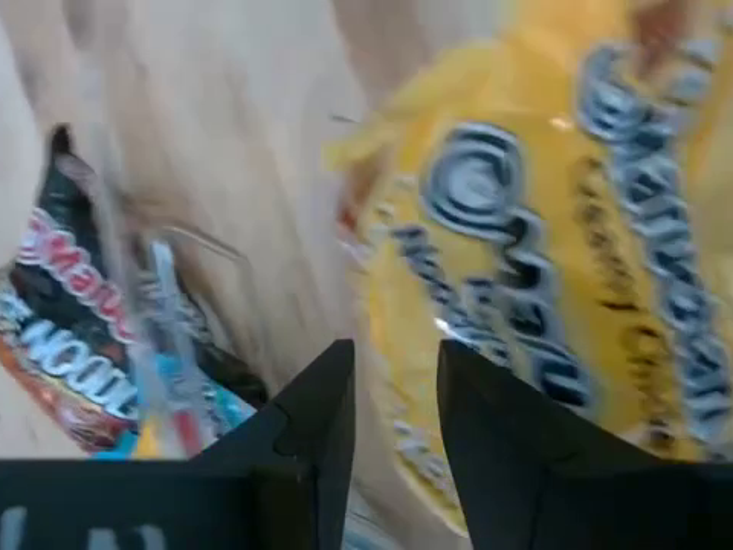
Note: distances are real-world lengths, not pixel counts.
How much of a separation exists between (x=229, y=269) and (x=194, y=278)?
0.02 m

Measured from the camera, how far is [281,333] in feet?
0.69

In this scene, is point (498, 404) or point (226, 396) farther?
point (226, 396)

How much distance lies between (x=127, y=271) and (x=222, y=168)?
0.190ft

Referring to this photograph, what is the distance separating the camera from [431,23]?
17.1 centimetres

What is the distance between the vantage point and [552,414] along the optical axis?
0.07m

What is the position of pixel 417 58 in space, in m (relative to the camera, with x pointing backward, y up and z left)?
(-0.174, 0.076, -0.018)

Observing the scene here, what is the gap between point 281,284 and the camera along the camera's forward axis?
20.8cm

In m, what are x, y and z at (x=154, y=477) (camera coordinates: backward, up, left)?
(-0.034, -0.014, 0.015)

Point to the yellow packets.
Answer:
(590, 229)

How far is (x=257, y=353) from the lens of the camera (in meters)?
0.22

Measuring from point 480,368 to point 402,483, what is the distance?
0.13 meters

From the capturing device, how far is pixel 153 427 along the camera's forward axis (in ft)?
0.53

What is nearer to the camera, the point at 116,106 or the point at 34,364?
the point at 34,364

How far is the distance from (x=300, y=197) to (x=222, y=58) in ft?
0.22

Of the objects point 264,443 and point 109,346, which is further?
point 109,346

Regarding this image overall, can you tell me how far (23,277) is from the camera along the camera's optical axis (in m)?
0.19

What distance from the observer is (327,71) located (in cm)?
18.8
